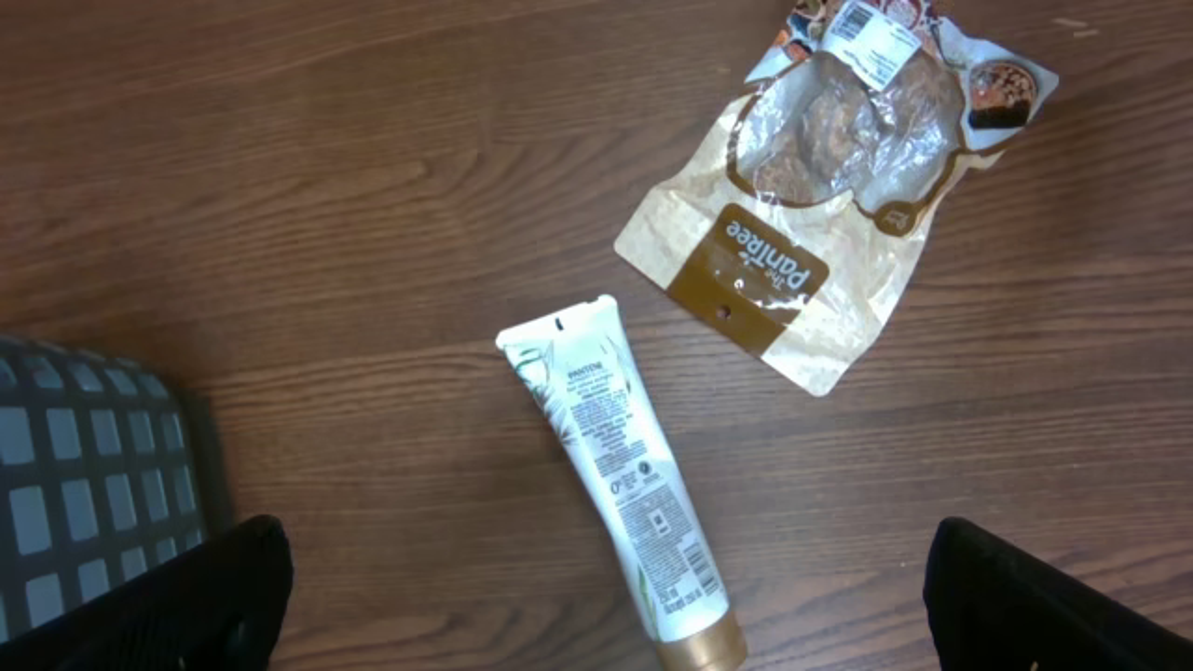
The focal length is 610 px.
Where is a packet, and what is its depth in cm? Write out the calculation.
Position in the image: (776, 235)
Endpoints: (741, 99), (927, 232)
Size in the image = √((927 - 741)² + (232 - 99)²) = 229 px
Real size ≈ 13.7 cm
Depth = focal length · real size / size in the image = 610 · 13.7 / 229 = 36.5 cm
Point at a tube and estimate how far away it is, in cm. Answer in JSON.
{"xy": [569, 355], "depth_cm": 34.5}
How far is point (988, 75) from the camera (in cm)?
34.4
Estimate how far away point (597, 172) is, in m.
0.385
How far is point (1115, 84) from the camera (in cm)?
36.2
